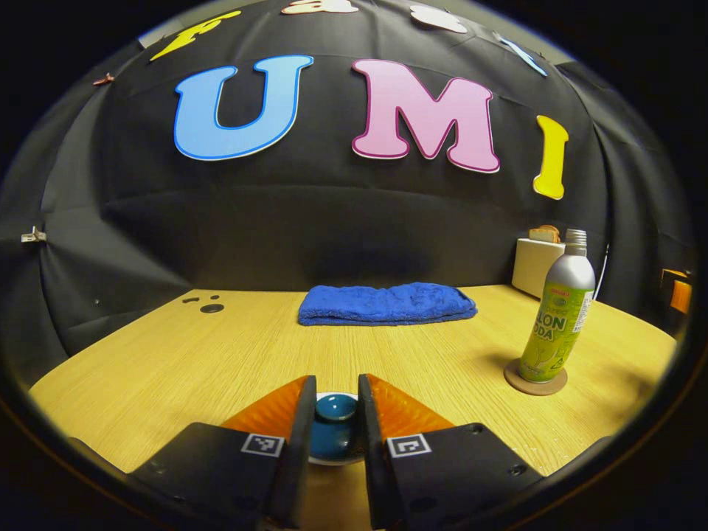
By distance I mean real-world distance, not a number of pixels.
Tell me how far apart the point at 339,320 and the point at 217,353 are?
21.6 centimetres

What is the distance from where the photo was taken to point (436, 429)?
2.57 inches

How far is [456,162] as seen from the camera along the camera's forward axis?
508 millimetres

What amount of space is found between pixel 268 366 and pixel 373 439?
0.822 feet

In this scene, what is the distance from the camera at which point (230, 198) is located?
1.604 feet

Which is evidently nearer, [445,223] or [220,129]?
[220,129]

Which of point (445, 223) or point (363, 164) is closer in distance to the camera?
point (363, 164)

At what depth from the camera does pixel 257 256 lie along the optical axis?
557mm

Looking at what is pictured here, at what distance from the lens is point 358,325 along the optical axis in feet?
1.349

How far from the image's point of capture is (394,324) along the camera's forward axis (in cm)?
41.0

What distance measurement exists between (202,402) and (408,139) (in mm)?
659

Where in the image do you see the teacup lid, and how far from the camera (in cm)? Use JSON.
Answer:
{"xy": [336, 407], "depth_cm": 10.2}

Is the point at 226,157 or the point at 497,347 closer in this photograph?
the point at 497,347

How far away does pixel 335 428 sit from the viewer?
0.089 meters

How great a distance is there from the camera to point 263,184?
48.9 centimetres

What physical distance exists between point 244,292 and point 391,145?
1.862 ft

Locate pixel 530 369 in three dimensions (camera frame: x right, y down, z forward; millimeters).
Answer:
(208, 134, 193)

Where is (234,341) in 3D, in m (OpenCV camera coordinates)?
(-0.188, 0.137, 0.328)
